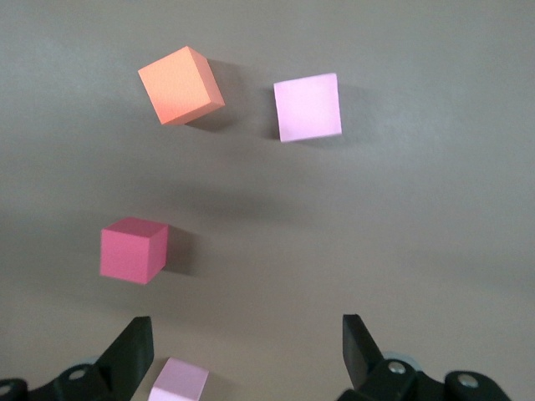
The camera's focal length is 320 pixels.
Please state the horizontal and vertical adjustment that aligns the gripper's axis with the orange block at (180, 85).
80 millimetres left, then 159 millimetres up

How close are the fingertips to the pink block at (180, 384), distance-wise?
363 millimetres

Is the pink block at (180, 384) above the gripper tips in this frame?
Nope

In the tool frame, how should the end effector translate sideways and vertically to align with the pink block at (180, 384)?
112 millimetres left, then 227 millimetres down

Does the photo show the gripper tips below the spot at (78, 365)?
Nope

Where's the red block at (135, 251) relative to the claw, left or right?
Left

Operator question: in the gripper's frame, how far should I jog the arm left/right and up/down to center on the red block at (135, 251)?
148 millimetres left, then 25 millimetres down

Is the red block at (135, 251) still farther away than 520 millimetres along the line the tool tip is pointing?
Nope

